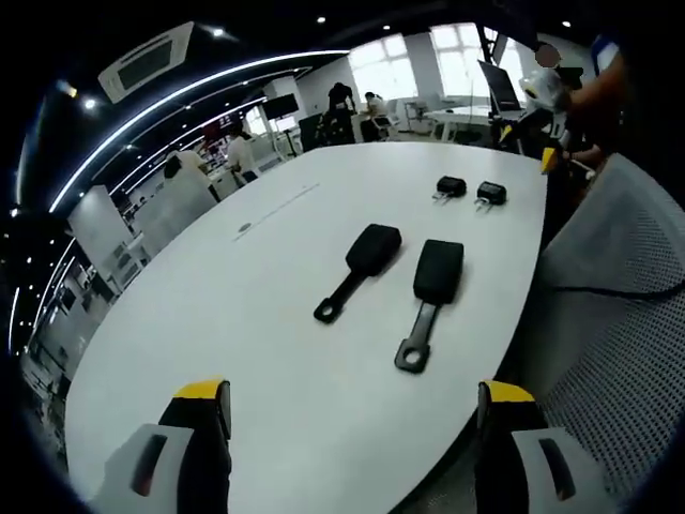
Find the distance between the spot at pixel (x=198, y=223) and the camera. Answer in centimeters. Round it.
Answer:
76
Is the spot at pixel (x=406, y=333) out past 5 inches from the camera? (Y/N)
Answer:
Y
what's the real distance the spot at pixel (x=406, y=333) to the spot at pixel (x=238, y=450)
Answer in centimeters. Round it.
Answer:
22
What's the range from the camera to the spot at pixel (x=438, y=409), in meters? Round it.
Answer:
0.15
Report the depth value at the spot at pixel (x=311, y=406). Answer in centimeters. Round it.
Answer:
19
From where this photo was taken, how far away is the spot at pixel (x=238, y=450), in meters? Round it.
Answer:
0.16
